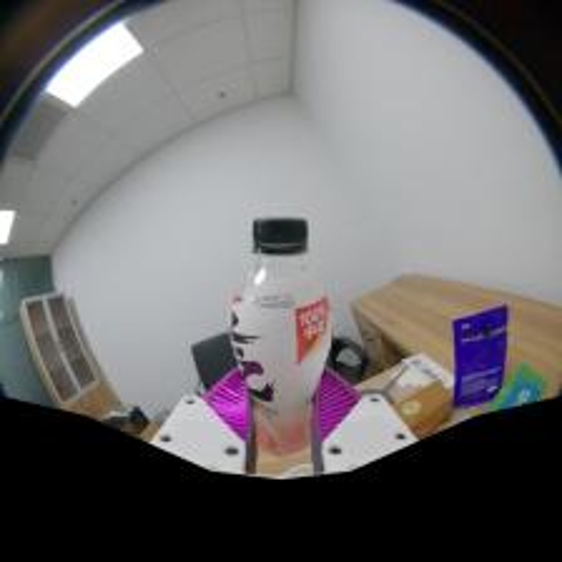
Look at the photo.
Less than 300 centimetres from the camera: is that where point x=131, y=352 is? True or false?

true

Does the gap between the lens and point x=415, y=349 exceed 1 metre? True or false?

false

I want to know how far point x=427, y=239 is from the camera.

The camera is 93.2 centimetres from point x=427, y=239.

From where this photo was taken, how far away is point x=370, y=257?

That's 156.5 centimetres.

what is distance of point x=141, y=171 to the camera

Approximately 154.7 centimetres.

